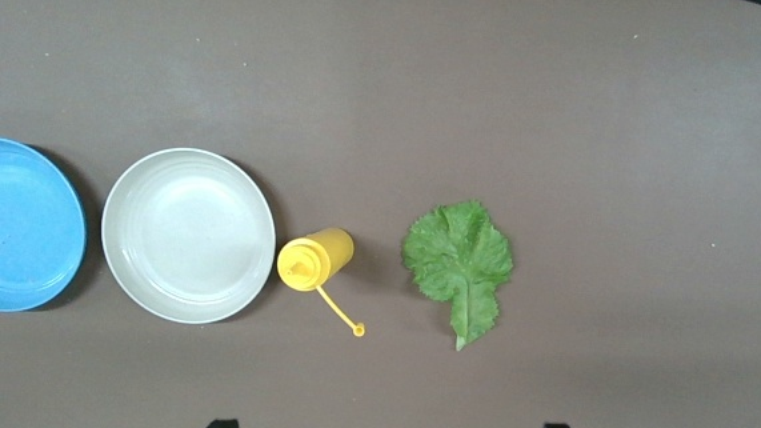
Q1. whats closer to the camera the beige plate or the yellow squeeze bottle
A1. The yellow squeeze bottle.

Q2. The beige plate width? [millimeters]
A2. About 196 mm.

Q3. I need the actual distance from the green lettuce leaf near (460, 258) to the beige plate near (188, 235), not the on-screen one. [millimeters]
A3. About 316 mm.

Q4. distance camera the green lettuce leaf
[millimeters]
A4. About 580 mm.

